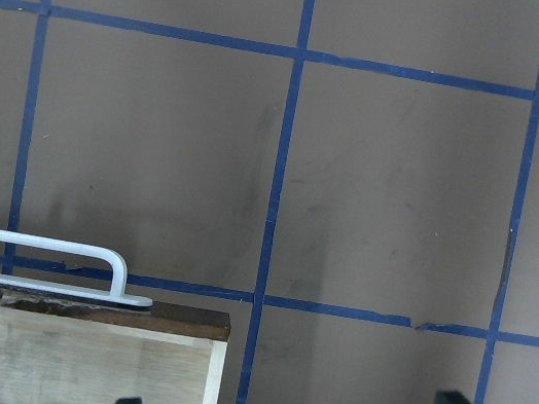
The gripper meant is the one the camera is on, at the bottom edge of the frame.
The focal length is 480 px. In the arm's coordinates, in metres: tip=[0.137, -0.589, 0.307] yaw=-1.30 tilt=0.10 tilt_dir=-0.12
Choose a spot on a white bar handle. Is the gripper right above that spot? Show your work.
White bar handle: at (6, 236)
Where the gripper would land: (253, 286)
Error right in the image ≈ -0.168 m
Error up in the image ≈ 0.056 m
Image right, in the arm's axes = (cos(yaw), sin(yaw)) = (cos(-1.30), sin(-1.30)) = (0.267, -0.964)
Image up, in the arm's axes = (-sin(yaw), cos(yaw)) = (0.964, 0.267)
Move = error right × image right + error up × image up = -0.168 × (0.267, -0.964) + 0.056 × (0.964, 0.267) = (0.009, 0.177) m
Target = tip + move = (0.137, -0.589) + (0.009, 0.177) = (0.146, -0.412) m
Length of the move = √(0.009² + 0.177²) = 0.177 m
Lined up (within 0.02 m)? 0.177 ≥ 0.02, so no
